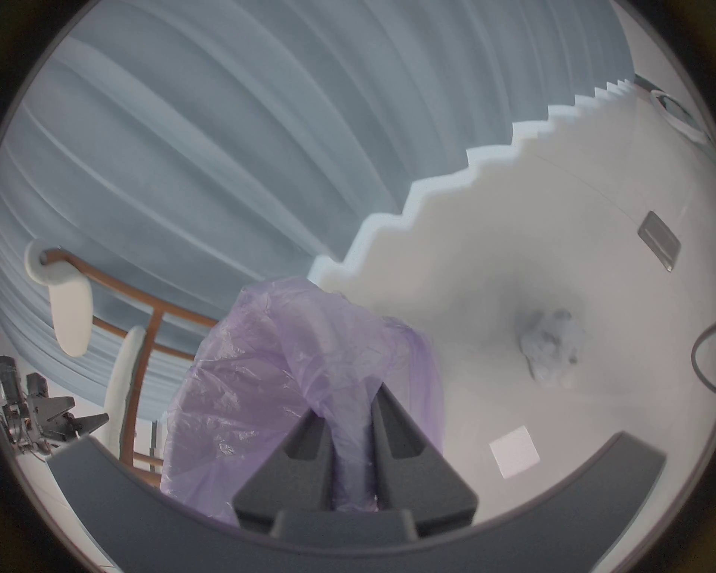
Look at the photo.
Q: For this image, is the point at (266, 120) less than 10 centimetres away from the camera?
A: no
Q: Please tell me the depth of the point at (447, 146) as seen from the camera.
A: I'd estimate 38.9 centimetres.
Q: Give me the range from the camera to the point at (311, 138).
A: Depth: 35.0 centimetres.
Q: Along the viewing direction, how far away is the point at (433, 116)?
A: 32.6 centimetres from the camera.
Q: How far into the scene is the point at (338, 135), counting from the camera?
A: Around 32.9 centimetres.
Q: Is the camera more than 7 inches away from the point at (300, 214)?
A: yes
